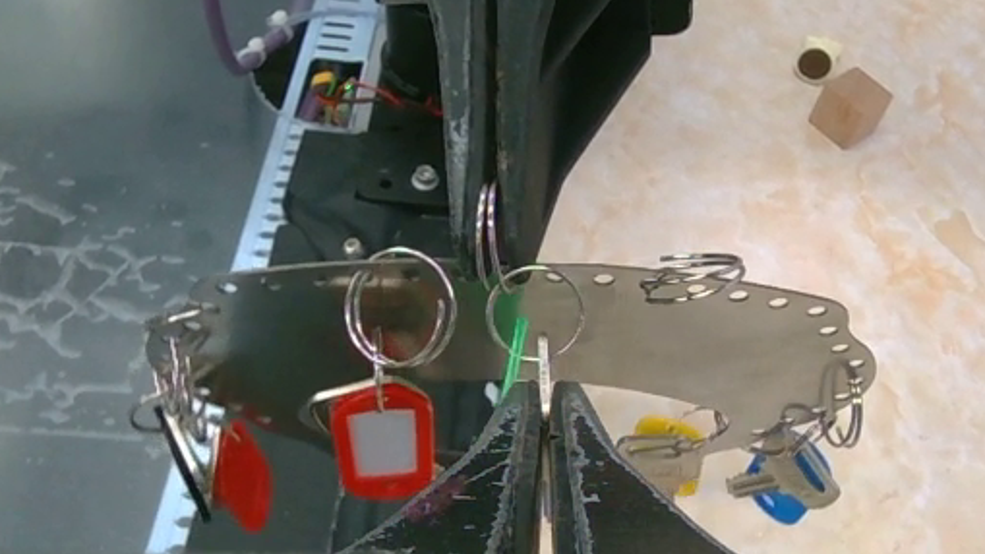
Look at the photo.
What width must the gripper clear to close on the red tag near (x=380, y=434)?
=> 2.1 cm.
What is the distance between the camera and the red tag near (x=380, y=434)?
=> 17.7 cm.
